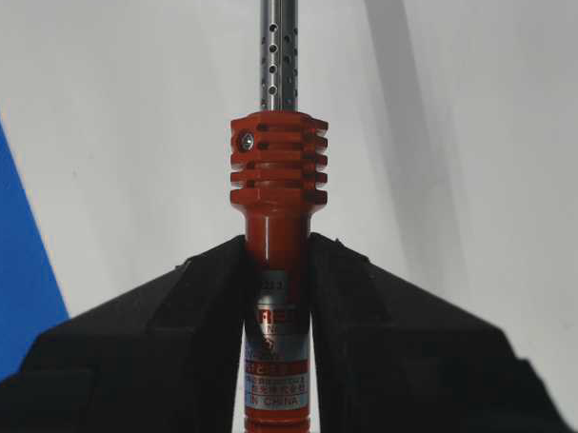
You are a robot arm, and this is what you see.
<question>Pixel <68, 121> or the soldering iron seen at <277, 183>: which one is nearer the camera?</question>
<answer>the soldering iron seen at <277, 183></answer>
